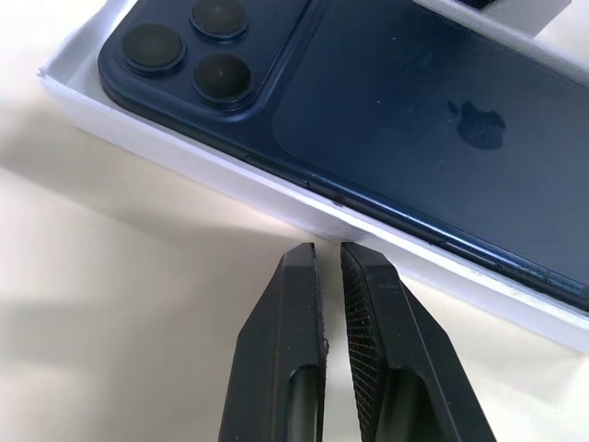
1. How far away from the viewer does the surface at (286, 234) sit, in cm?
10.6
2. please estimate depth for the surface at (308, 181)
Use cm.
8.6
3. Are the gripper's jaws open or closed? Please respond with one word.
Open
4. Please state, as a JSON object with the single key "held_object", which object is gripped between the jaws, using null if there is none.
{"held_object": null}
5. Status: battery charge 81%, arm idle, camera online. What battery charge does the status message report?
The reported battery charge is 81%.
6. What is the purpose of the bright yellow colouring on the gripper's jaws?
The jaws are black, not yellow.
